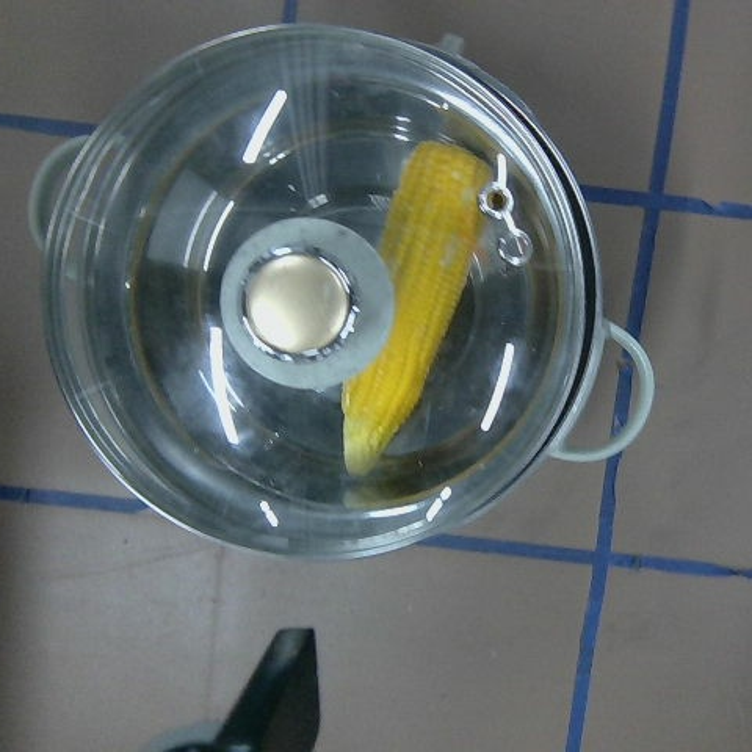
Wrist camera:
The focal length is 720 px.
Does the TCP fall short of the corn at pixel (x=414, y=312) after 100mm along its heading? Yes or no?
Yes
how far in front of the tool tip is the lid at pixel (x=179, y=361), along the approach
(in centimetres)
21.6cm
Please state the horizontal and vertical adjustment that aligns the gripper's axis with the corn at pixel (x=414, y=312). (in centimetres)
4.7cm to the left and 7.1cm up
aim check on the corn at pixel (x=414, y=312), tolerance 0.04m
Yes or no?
No
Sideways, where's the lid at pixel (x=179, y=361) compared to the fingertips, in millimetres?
166mm to the left
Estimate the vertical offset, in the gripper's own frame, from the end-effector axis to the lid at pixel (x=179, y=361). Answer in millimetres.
46mm up
